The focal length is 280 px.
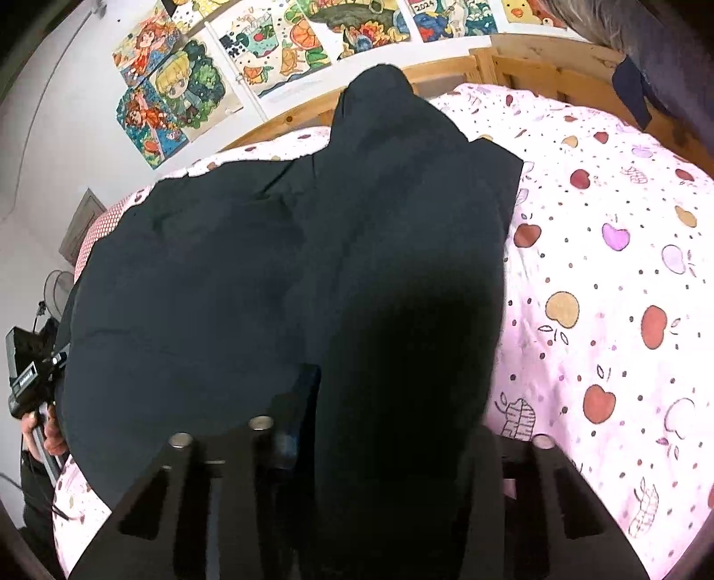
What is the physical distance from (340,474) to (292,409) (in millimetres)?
28

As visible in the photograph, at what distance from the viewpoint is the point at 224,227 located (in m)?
0.16

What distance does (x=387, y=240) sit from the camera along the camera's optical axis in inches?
4.33

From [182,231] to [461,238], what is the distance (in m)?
0.19

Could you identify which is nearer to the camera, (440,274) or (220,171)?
(440,274)

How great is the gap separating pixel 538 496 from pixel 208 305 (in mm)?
177

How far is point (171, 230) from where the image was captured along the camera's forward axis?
6.99 inches

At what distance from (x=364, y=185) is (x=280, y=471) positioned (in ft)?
0.44

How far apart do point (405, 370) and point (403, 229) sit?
0.06 m

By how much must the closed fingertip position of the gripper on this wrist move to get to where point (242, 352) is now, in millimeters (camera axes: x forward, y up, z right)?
(5, 10, -63)

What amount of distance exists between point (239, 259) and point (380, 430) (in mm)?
129

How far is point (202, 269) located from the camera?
0.513 feet

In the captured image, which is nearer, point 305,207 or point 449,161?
point 449,161

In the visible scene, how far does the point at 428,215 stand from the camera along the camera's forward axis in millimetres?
110

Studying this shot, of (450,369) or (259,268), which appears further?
(259,268)

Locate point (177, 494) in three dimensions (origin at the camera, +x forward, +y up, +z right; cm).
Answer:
(4.3, -4.7, -4.4)

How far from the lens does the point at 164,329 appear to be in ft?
0.48

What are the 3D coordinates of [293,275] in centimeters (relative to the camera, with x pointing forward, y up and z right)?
(14.8, 1.5, -3.6)

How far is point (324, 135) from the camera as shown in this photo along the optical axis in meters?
0.29

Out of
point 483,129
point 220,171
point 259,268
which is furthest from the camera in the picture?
point 483,129

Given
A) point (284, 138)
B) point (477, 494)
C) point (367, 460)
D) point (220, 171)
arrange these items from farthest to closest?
point (284, 138) → point (220, 171) → point (367, 460) → point (477, 494)

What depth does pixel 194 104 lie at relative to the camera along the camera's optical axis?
624 millimetres

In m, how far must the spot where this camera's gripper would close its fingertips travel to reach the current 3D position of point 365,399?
0.04

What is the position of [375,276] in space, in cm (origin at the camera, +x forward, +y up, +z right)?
(10.4, 1.0, 0.6)

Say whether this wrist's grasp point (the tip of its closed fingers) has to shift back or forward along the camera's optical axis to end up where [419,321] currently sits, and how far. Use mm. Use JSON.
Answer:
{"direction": "back", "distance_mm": 37}

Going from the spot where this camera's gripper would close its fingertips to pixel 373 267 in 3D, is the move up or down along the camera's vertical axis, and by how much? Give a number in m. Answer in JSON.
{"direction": "up", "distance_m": 0.050}

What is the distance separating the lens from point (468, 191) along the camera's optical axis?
0.373ft
